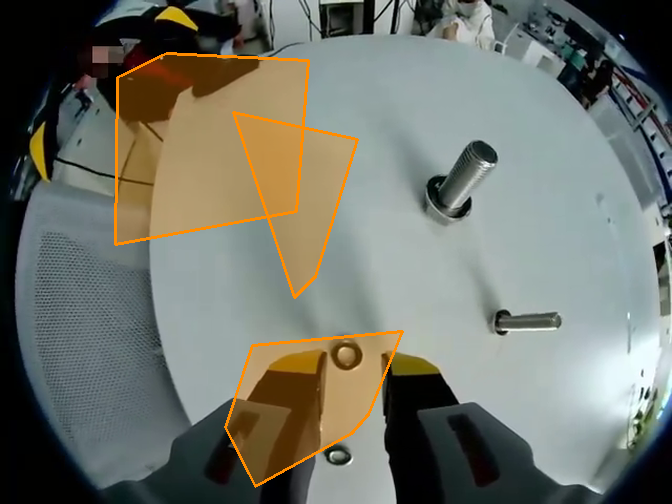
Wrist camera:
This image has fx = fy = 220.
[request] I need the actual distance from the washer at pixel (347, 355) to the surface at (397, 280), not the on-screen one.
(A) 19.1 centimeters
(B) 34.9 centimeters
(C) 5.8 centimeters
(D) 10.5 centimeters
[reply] (C) 5.8 centimeters
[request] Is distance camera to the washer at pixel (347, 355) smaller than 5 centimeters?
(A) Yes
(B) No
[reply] (B) No
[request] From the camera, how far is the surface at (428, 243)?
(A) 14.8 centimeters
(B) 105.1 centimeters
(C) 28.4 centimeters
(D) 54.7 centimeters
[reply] (A) 14.8 centimeters
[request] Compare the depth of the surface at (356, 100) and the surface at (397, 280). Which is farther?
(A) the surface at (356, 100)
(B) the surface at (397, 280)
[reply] (A) the surface at (356, 100)
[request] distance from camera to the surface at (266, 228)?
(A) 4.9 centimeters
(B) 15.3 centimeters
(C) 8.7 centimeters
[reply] (B) 15.3 centimeters
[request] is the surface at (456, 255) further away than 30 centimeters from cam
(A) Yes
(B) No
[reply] (B) No
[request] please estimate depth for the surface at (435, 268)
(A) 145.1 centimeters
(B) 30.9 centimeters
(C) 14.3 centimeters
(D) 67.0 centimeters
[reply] (C) 14.3 centimeters
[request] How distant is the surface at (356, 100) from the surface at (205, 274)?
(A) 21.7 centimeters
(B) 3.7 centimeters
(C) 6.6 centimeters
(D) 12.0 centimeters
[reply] (A) 21.7 centimeters
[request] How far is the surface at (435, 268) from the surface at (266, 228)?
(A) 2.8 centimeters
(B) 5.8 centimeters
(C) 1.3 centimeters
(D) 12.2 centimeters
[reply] (D) 12.2 centimeters
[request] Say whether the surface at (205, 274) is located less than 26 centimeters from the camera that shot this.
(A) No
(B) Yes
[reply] (B) Yes
